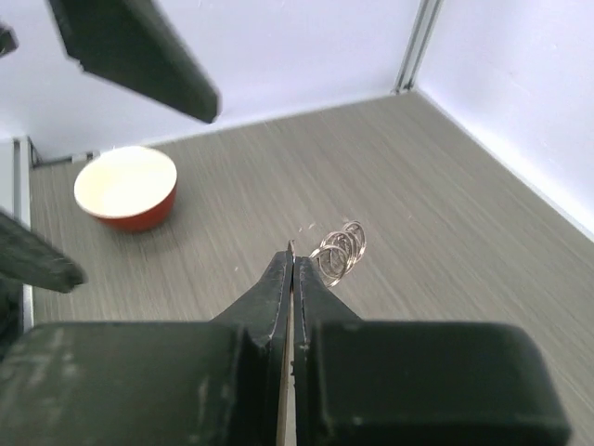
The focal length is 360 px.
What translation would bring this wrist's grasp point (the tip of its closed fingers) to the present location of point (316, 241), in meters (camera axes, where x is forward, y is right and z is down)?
(0.324, 0.027, 0.006)

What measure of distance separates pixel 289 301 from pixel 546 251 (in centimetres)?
52.8

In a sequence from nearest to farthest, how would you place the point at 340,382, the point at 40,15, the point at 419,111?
the point at 340,382 < the point at 40,15 < the point at 419,111

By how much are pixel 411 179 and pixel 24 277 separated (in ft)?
1.767

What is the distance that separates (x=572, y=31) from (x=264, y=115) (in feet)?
1.596

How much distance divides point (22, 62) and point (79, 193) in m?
0.228

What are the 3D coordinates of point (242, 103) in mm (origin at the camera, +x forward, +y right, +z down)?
(669, -103, -219)

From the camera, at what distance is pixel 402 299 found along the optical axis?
42.9cm

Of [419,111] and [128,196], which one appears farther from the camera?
[419,111]

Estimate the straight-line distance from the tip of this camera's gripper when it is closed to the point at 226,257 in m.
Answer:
0.309

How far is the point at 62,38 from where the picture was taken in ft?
0.505

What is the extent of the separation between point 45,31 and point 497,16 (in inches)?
26.41

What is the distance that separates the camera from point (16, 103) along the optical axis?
51.5cm

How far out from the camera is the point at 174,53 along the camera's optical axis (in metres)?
0.141

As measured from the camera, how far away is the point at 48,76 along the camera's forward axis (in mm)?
508

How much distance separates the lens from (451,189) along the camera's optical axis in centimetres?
56.2

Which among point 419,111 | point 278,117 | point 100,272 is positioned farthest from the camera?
point 419,111

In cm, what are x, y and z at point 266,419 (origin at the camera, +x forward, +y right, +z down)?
(6.7, -0.6, 3.7)

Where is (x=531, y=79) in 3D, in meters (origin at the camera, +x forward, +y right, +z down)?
(0.564, 0.366, -0.225)

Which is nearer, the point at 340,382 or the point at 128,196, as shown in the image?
the point at 340,382

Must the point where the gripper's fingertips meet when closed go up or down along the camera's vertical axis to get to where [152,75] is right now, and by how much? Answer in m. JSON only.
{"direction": "up", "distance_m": 0.079}

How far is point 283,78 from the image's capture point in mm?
668

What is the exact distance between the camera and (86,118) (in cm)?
57.1

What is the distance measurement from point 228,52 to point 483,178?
461 millimetres

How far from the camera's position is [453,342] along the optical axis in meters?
0.033

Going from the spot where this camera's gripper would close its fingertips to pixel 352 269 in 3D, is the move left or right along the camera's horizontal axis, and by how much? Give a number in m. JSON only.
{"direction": "right", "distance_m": 0.069}
